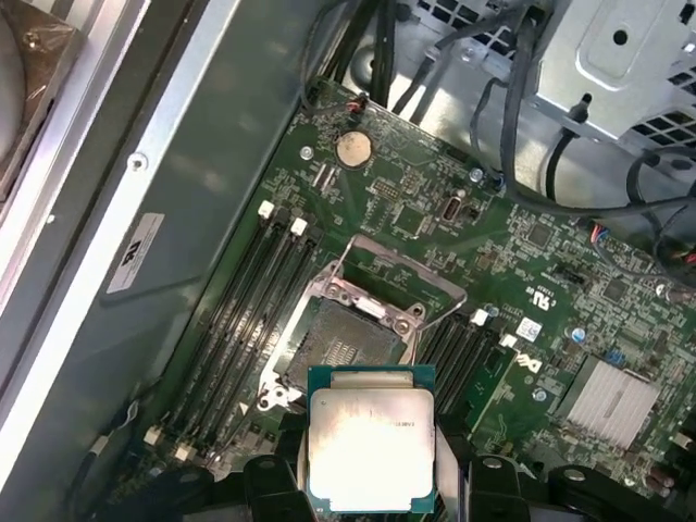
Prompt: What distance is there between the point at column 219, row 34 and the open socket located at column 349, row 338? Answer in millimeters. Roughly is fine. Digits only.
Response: 188

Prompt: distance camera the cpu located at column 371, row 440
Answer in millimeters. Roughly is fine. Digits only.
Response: 141

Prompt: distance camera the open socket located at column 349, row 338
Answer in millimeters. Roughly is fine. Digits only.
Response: 260

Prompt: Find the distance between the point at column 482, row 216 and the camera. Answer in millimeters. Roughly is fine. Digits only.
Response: 260

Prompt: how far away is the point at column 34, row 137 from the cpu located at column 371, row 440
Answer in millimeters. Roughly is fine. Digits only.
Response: 287

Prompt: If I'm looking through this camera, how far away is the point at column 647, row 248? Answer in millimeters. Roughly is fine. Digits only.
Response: 273

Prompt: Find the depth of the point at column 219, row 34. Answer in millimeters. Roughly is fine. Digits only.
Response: 106

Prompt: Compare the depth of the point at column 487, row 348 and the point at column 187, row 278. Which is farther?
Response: point at column 487, row 348

